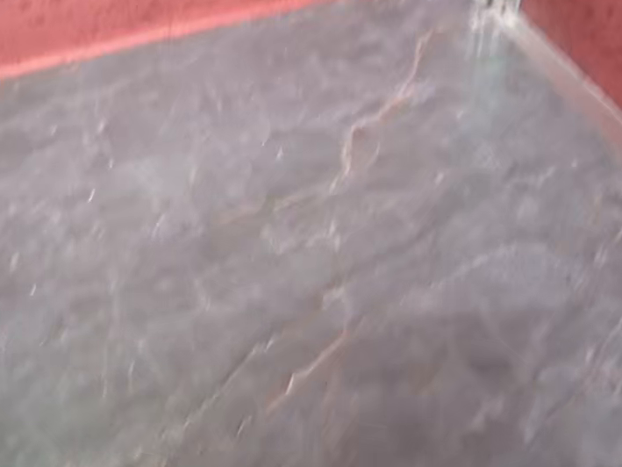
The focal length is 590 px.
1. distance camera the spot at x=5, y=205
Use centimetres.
34.2 cm
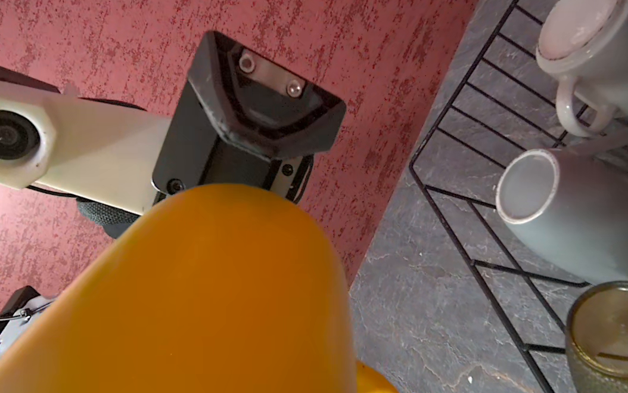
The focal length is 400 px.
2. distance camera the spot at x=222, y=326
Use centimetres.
7.3 cm
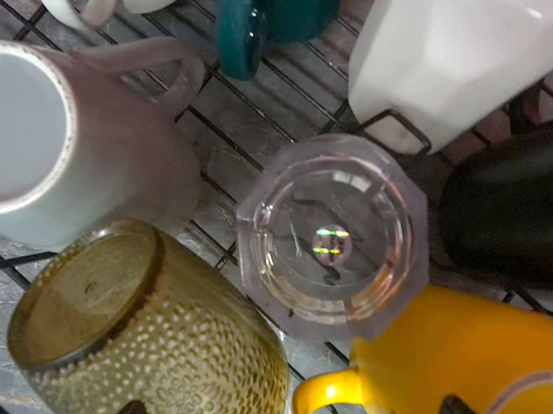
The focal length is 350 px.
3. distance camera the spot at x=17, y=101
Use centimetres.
11.5 cm
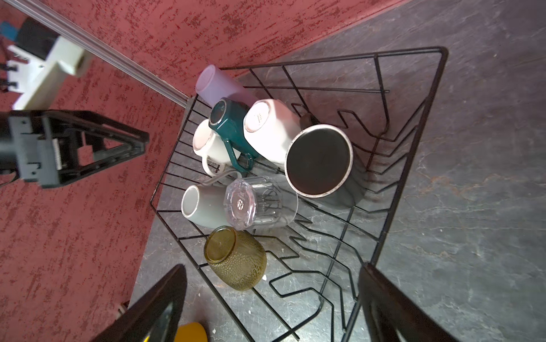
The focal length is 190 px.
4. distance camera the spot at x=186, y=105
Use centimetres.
82.5 cm
